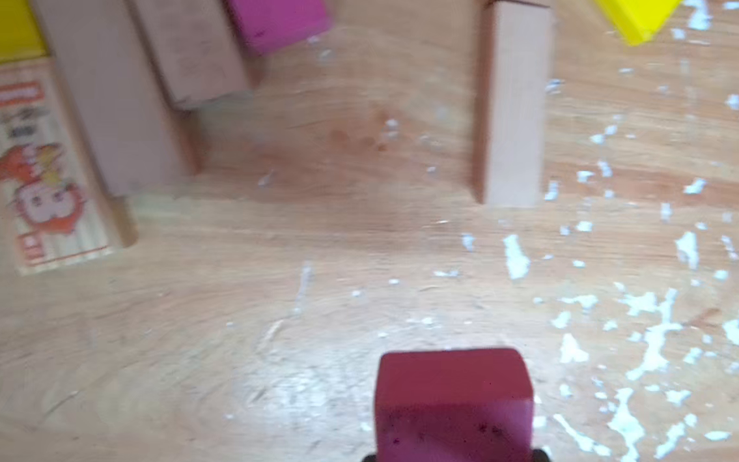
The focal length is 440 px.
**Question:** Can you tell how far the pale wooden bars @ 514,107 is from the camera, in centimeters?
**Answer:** around 17 centimeters

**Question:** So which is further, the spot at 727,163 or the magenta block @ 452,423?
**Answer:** the spot at 727,163

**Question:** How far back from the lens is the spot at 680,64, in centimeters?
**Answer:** around 18 centimeters

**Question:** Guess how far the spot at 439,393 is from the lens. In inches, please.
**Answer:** around 3 inches

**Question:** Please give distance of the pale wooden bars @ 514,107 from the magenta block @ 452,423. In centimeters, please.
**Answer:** around 13 centimeters

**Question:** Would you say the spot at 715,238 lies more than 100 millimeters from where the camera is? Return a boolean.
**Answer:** true

